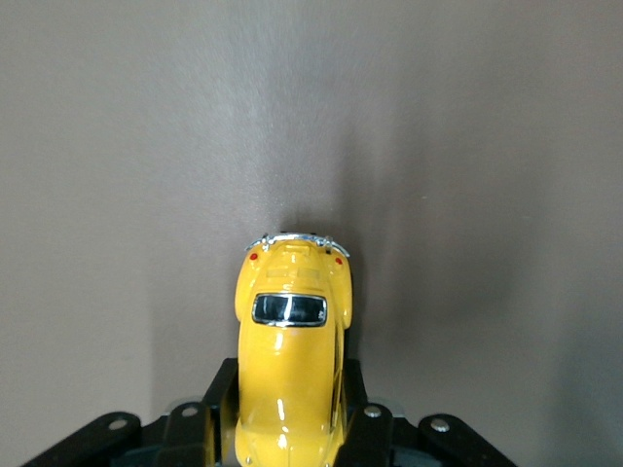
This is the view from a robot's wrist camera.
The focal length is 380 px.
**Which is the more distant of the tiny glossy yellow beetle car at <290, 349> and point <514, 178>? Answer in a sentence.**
Between the tiny glossy yellow beetle car at <290, 349> and point <514, 178>, the greater distance from the camera belongs to point <514, 178>.

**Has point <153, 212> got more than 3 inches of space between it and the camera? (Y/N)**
Y

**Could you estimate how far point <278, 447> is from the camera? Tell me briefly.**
Along the camera's viewing axis, point <278, 447> is 5 inches out.

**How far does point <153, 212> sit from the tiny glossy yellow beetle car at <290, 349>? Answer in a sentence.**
Between the tiny glossy yellow beetle car at <290, 349> and point <153, 212>, the distance is 4 inches.

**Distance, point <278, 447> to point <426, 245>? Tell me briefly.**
Point <278, 447> and point <426, 245> sit about 4 inches from each other.

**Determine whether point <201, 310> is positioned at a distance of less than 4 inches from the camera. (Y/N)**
N

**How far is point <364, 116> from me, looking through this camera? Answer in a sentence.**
From the viewpoint of this photo, point <364, 116> is 7 inches away.

